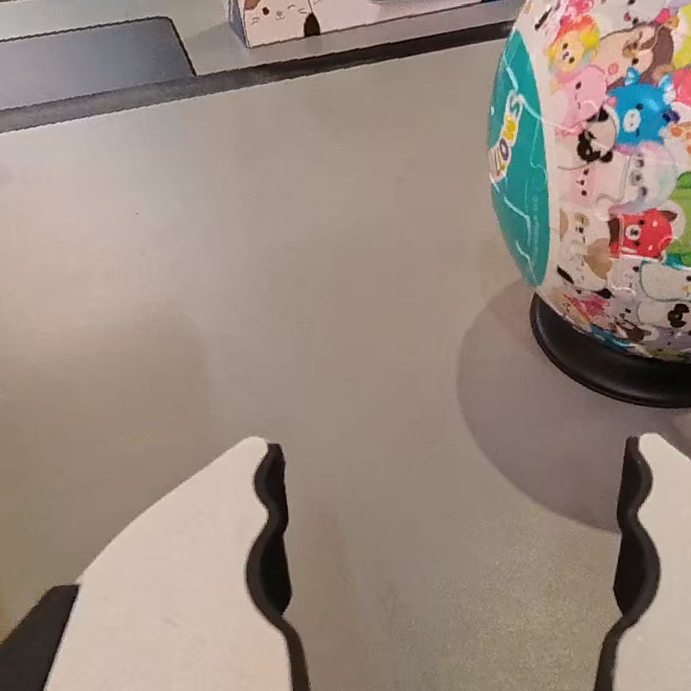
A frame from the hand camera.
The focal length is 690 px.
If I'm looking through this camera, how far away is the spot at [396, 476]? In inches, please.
8.6 inches
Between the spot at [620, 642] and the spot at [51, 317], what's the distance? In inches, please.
10.6 inches
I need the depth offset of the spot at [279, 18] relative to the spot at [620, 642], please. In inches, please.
15.5 inches
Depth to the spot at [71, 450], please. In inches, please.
9.6 inches
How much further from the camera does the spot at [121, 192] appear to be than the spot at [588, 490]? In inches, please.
6.3 inches
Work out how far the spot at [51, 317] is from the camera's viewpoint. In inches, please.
11.7 inches
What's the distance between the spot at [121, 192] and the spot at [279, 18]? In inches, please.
6.6 inches
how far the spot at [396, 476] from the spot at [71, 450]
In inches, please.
4.3 inches
